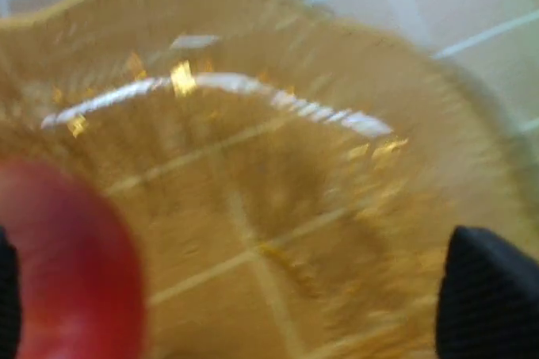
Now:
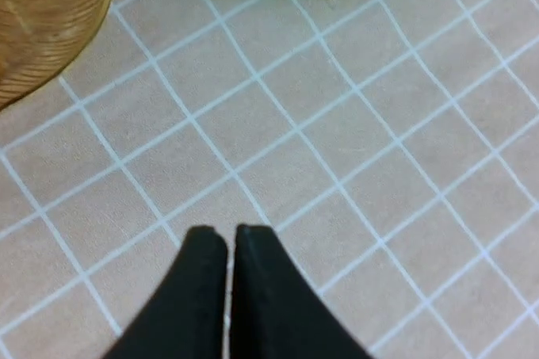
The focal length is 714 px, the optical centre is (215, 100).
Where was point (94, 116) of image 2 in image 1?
out of view
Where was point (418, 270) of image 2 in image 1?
out of view
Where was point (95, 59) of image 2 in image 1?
out of view
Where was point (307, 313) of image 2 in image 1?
on the gripper
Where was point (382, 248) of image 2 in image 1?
out of view
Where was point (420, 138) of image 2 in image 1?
out of view
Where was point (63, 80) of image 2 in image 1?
out of view
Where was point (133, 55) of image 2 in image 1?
out of view
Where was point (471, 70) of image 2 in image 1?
out of view
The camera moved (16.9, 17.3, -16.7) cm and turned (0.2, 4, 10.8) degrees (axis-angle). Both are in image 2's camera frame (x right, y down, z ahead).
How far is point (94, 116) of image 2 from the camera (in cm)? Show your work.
In image 1: out of view, so can't triangulate
Depth by eye ≈ 38.5 cm
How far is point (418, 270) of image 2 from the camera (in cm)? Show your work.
In image 1: out of view, so can't triangulate
Depth by eye ≈ 39.7 cm
